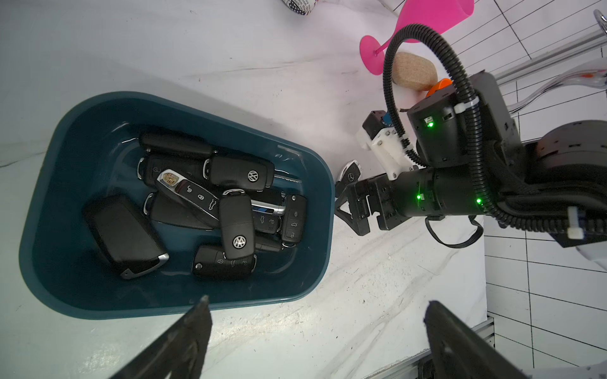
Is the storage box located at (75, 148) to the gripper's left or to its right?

left

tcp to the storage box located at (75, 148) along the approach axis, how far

9.1 cm

